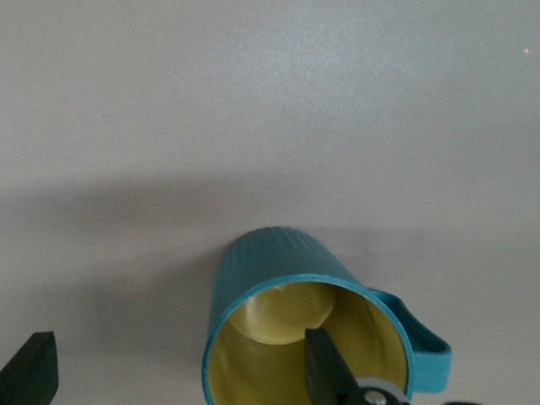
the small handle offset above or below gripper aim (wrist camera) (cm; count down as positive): 1.1
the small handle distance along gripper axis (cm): 1.1
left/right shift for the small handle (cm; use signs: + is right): 10.4
